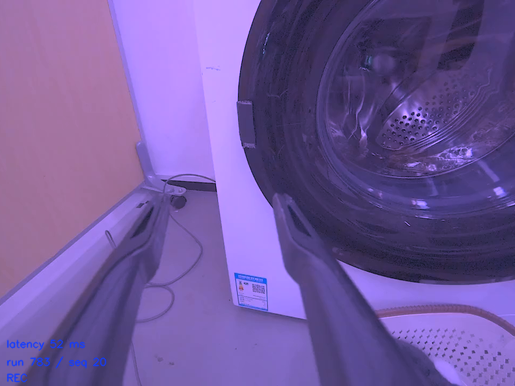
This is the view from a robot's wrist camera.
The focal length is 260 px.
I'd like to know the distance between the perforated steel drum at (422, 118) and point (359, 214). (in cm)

15.4 cm

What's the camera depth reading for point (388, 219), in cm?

40.2 cm

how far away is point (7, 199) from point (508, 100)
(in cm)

96.8 cm

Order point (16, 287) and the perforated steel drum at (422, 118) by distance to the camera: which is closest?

the perforated steel drum at (422, 118)

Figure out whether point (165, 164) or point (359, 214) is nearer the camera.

point (359, 214)

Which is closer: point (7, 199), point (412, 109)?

point (412, 109)

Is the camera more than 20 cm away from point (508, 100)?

yep

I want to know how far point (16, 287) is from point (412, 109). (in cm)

95.7 cm

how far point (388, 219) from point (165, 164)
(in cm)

91.7 cm

